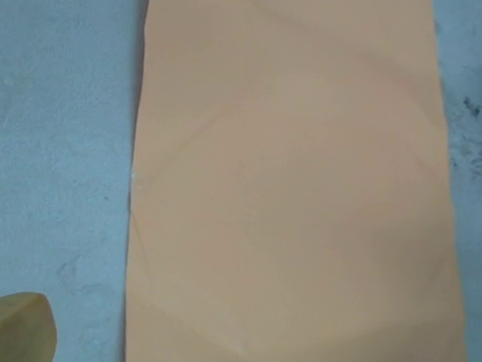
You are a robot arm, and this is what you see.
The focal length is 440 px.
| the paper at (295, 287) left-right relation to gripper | right |
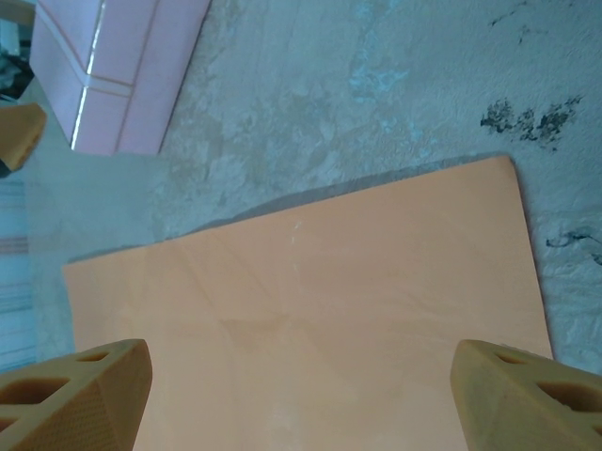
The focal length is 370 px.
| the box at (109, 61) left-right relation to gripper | left |
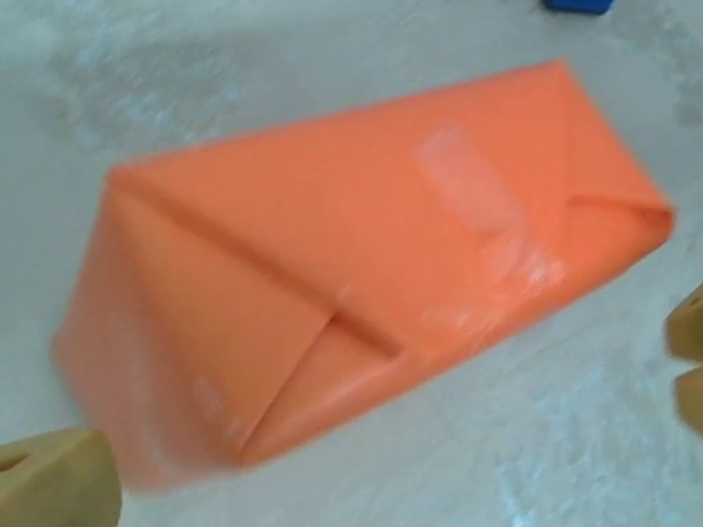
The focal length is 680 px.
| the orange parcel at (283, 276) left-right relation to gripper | left |
